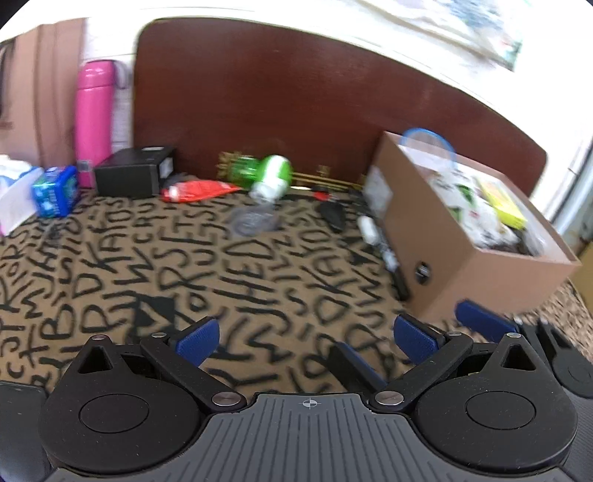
The depth of point 224,287 is 10.1 inches.
Of point 327,84 and point 297,321, the one nearer the lens is point 297,321.
Point 408,205 and point 257,178 differ in depth, and the closer of them is point 408,205.
